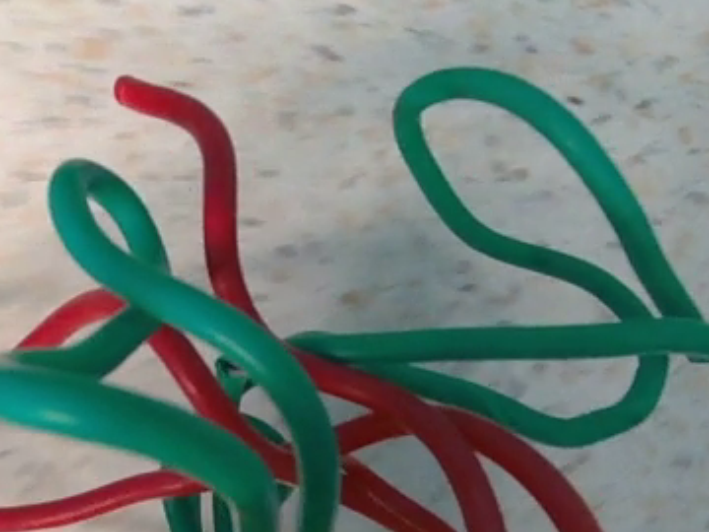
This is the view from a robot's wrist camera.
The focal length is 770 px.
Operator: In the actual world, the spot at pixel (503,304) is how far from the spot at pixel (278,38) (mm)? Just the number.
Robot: 58
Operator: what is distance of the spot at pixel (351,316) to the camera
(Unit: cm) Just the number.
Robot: 12.9
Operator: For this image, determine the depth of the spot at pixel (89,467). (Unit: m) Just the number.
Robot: 0.127
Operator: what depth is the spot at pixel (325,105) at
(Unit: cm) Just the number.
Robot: 13.1
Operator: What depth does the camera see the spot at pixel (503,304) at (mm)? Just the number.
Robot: 130
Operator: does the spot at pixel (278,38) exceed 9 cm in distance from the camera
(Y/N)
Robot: Y
